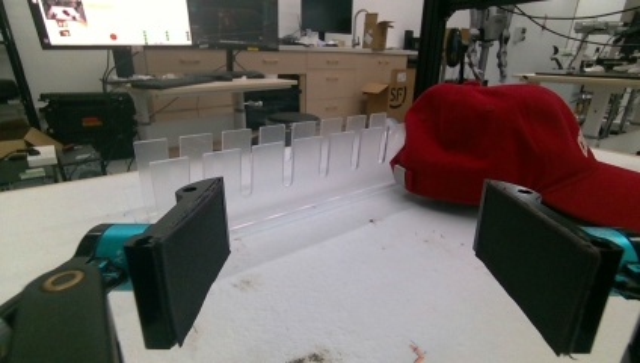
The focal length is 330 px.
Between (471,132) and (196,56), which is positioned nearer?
(471,132)

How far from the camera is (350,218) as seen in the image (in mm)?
324

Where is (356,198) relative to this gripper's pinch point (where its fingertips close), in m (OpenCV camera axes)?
(0.031, 0.011, 0.252)

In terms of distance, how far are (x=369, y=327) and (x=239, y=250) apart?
121 millimetres

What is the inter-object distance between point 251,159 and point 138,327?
13.4 cm

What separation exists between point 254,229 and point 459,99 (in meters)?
0.235

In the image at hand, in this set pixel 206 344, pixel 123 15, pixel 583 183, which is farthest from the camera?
pixel 123 15

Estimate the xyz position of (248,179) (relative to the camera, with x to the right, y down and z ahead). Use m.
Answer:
(-0.059, -0.002, 0.270)

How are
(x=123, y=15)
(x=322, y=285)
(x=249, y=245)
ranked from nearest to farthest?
(x=322, y=285) < (x=249, y=245) < (x=123, y=15)

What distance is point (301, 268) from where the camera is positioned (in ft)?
0.777

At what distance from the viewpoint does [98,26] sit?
142.6 centimetres

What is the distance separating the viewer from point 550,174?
0.312 m

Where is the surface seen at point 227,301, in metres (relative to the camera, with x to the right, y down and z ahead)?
(-0.057, 0.073, 0.200)

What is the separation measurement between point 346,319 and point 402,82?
298.8 cm

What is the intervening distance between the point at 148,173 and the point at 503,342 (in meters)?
0.241

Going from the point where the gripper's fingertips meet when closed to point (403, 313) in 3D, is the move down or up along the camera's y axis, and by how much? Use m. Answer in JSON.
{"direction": "down", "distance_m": 0.071}

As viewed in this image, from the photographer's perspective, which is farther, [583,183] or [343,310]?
[583,183]

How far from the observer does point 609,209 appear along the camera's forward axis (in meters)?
0.295

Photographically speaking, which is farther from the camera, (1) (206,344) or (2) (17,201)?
(2) (17,201)

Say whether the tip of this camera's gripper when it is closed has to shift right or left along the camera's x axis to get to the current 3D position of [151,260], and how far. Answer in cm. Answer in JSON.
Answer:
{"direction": "left", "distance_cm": 4.3}

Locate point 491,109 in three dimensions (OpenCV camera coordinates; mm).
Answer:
(163, -69, 311)

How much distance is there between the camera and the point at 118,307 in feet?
0.626

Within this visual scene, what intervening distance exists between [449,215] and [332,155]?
134mm

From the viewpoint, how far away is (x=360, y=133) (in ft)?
1.060

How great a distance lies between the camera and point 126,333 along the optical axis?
172mm

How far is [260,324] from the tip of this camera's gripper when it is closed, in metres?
0.109

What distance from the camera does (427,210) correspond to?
0.342 m
